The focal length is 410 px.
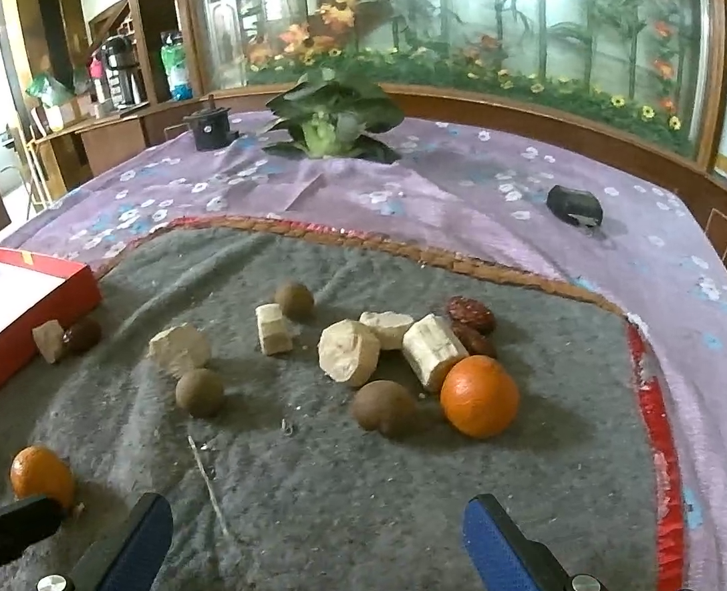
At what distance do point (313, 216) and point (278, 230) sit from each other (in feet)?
0.132

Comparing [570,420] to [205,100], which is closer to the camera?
[570,420]

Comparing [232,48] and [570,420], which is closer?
[570,420]

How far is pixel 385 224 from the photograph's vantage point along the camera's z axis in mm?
324

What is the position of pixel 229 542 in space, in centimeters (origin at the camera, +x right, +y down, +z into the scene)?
(-5.0, 9.1, 12.8)

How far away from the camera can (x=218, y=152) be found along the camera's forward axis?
56.6cm

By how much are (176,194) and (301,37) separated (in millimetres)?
1134

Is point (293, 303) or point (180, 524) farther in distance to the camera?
point (293, 303)

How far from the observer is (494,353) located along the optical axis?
201mm

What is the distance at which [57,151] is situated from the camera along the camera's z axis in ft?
5.536

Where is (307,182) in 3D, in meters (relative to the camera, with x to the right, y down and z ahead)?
(-0.055, -0.119, 0.417)

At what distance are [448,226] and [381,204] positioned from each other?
6.6 cm

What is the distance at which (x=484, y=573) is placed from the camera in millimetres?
86

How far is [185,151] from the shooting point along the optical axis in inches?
23.54

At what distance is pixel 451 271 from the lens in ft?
0.897

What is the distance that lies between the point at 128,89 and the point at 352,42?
104.4cm

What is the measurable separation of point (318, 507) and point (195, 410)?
0.073 m

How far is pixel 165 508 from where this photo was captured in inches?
3.60

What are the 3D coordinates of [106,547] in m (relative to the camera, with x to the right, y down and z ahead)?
(-0.056, 0.053, 0.064)

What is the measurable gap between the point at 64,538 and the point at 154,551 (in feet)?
0.305

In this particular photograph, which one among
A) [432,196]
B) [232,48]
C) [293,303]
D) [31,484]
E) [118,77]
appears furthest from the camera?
[118,77]

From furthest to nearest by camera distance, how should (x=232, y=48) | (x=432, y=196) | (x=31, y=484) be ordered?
(x=232, y=48)
(x=432, y=196)
(x=31, y=484)

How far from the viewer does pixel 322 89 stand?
418 mm
